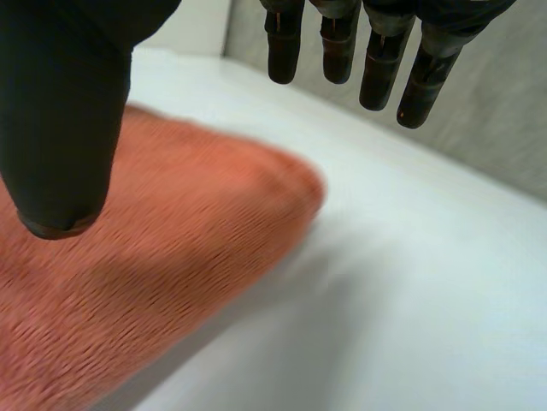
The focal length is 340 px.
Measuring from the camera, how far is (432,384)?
16.5 centimetres

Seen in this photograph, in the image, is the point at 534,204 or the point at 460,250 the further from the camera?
the point at 534,204

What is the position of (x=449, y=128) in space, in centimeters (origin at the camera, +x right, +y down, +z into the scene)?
(30.4, -12.5, 56.7)

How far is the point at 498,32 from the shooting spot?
48.9 centimetres

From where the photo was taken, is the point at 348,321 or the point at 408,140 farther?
the point at 408,140

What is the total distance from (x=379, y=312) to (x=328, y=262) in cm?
4.5

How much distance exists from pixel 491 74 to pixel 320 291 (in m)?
0.500

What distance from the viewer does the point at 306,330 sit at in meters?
0.176

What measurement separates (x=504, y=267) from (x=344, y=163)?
17.3cm

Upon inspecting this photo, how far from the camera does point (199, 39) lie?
0.763 metres

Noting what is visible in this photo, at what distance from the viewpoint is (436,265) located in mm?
249

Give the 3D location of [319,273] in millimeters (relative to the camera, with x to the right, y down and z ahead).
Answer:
(31, 45, 214)

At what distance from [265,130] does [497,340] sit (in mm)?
297

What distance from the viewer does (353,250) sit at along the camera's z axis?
0.791 ft

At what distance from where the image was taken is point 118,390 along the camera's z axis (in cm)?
13.2

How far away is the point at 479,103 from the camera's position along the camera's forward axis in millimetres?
528

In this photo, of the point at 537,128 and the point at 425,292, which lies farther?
the point at 537,128

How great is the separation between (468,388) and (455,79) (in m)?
0.517

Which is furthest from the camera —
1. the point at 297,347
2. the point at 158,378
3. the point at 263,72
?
the point at 263,72

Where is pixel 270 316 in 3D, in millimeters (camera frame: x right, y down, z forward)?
(0, 60, 178)

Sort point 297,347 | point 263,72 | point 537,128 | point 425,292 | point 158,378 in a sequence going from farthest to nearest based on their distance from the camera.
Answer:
point 263,72 > point 537,128 > point 425,292 > point 297,347 > point 158,378

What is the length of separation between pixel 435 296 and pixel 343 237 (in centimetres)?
7.2

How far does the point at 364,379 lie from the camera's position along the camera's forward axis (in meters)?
0.160
